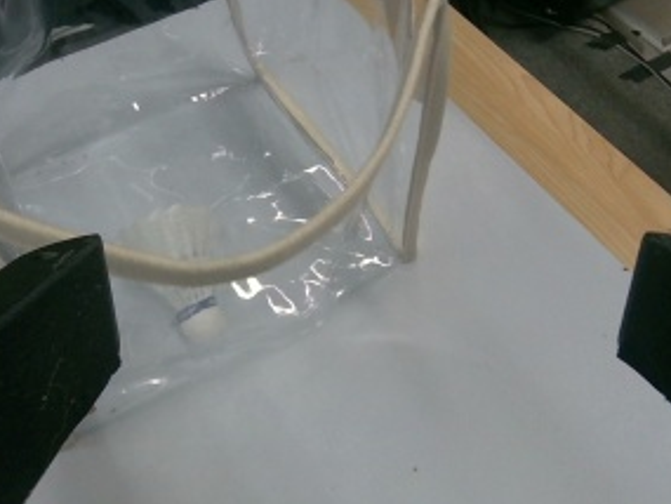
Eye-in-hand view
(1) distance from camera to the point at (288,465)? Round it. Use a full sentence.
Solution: The point at (288,465) sits 29 cm from the camera.
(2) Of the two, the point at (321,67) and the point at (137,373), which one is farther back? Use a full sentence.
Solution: Of the point at (321,67) and the point at (137,373), the camera is farther from the point at (321,67).
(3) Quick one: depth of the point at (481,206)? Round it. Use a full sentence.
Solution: Seen from the camera, the point at (481,206) lies at a depth of 38 cm.
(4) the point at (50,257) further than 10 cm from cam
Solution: No
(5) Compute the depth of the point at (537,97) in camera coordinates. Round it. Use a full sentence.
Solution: From the look of it, the point at (537,97) is 46 cm from the camera.
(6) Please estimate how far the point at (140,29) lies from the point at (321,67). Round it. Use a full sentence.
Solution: The distance separating the point at (140,29) and the point at (321,67) is roughly 17 cm.
